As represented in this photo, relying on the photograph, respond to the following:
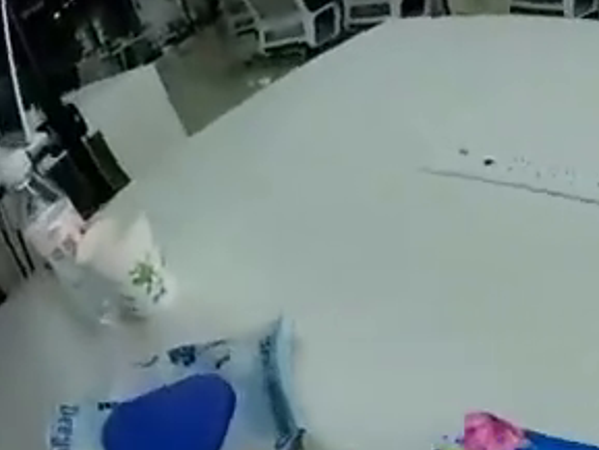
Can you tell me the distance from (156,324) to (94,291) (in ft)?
0.224

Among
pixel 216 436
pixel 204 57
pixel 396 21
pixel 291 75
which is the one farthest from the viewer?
pixel 204 57

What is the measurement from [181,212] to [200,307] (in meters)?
0.184

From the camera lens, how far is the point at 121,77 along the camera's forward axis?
1.884m

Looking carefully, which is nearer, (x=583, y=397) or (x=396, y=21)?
(x=583, y=397)

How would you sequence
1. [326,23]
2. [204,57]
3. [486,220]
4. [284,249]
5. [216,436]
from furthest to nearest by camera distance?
[204,57] → [326,23] → [284,249] → [486,220] → [216,436]

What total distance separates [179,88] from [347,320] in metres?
4.614

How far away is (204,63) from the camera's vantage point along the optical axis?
4841mm

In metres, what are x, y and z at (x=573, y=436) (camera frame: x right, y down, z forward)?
(0.131, 0.105, 0.167)

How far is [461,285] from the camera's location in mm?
276

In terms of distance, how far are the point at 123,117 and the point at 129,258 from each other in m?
1.792

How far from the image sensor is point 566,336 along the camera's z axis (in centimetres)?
21.3

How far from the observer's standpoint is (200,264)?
0.407 m

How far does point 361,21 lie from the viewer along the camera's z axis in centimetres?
273.8

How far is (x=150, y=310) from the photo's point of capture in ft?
1.171

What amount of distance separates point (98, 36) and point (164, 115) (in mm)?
3597

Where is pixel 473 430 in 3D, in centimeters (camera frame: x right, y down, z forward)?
(8.2, 10.0, 18.5)

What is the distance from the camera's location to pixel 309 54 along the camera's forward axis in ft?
10.898

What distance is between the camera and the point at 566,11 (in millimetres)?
1893

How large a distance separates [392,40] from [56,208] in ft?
2.369

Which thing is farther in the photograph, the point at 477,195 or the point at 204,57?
the point at 204,57

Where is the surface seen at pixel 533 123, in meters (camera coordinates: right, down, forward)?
(0.242, -0.112, 0.408)

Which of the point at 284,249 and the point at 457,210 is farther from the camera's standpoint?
the point at 284,249
